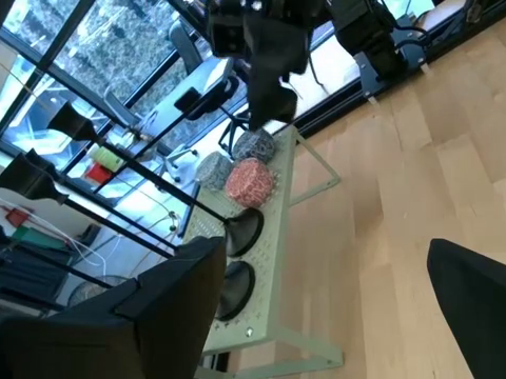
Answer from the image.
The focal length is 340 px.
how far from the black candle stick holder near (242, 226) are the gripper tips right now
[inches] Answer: ~12.6 in
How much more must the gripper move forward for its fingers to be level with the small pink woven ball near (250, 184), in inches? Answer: ~12.1 in
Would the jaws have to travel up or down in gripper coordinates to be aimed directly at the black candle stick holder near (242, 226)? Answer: down
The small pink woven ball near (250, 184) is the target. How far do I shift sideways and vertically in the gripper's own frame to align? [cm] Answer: 6.6 cm to the left, then 8.0 cm down
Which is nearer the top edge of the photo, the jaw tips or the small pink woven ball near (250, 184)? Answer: the small pink woven ball near (250, 184)
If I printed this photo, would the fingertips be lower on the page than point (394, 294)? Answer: no
